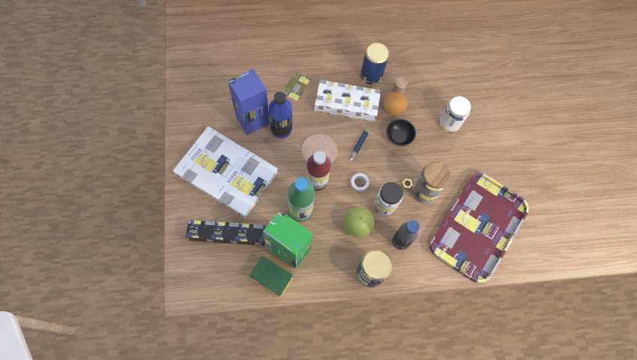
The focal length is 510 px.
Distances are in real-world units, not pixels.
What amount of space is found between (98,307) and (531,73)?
5.574ft

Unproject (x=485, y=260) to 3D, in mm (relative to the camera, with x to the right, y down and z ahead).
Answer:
(435, 210, 1340)

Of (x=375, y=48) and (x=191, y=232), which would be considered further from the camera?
(x=375, y=48)

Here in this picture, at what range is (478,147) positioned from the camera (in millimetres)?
1458

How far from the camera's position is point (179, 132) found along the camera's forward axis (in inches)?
56.37

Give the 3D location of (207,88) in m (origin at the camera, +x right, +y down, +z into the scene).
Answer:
(-0.320, -0.263, 1.484)

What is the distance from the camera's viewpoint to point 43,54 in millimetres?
2273

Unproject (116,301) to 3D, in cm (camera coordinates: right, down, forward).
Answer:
(-75.4, 45.5, 191.6)

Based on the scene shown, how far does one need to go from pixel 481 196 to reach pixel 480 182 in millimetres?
39

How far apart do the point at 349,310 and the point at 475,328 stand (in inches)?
18.83

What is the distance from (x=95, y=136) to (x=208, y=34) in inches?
34.85

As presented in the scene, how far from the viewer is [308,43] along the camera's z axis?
5.099 feet

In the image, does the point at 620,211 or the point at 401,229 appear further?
the point at 620,211

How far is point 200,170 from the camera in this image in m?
1.373

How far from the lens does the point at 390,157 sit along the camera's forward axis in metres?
1.435

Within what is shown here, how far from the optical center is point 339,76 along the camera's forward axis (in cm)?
152.0

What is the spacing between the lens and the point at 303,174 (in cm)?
140.5

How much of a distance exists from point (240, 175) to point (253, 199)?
7.5 centimetres

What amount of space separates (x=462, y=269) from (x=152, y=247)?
1.217m

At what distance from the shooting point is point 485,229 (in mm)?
1370
